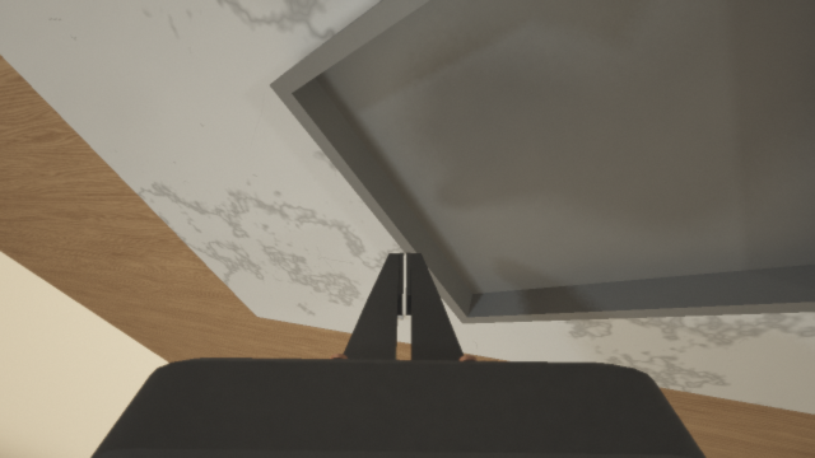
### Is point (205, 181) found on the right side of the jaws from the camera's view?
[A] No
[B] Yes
[A]

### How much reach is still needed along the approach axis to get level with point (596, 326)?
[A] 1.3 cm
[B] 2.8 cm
[B]

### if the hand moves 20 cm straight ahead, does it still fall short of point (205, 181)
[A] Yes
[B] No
[B]

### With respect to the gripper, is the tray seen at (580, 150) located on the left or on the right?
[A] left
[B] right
[B]

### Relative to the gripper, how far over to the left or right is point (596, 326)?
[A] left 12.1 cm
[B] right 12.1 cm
[B]

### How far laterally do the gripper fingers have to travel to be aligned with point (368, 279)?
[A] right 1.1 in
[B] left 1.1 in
[B]

